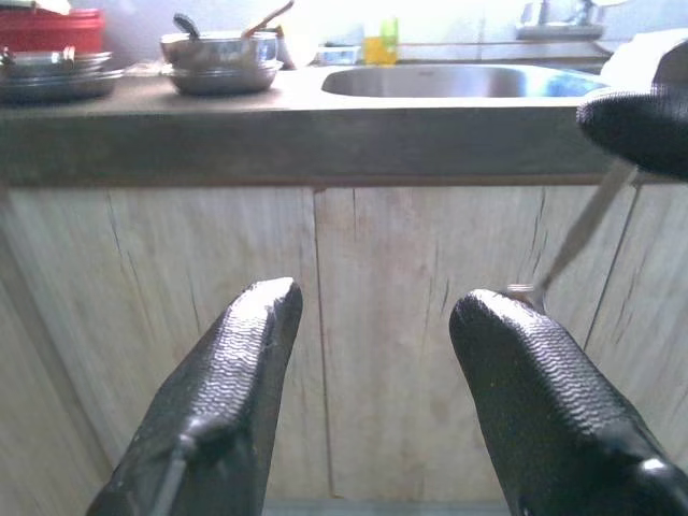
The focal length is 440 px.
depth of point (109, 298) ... 64.0 cm
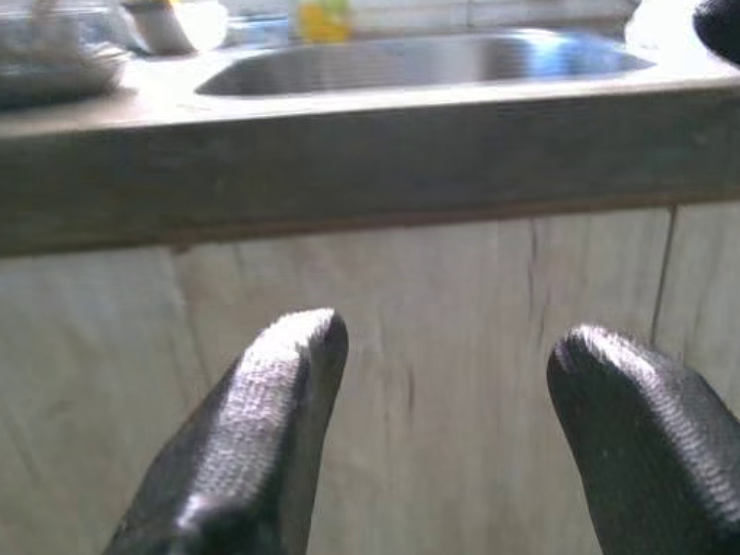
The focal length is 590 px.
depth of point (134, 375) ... 51.9 cm
